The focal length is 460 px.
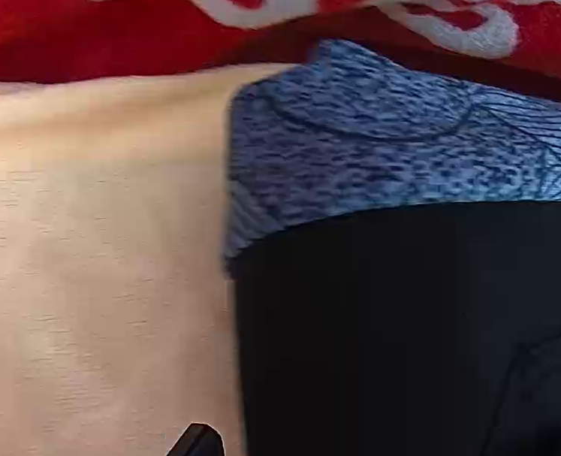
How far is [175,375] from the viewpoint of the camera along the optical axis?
0.416 feet

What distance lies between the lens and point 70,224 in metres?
0.128

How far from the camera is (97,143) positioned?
13.2cm

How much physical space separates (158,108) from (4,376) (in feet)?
0.293

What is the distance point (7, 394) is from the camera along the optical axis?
11.0 centimetres

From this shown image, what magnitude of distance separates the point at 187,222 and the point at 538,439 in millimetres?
114

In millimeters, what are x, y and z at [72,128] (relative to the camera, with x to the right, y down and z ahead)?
(-64, -32, 130)

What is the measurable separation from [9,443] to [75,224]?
0.215ft

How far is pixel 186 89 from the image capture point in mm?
139

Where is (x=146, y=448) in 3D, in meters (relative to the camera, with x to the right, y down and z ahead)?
(-0.041, 0.061, 0.120)

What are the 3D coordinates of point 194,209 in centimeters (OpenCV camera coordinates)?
(-2.6, -0.6, 13.9)

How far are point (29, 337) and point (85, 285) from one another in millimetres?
23

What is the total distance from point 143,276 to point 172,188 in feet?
0.089

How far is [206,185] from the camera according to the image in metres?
0.141

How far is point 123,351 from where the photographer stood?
124 mm

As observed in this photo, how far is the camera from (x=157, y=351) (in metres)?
0.127

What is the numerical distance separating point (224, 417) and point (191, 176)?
7.2 centimetres

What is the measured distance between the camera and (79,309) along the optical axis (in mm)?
123
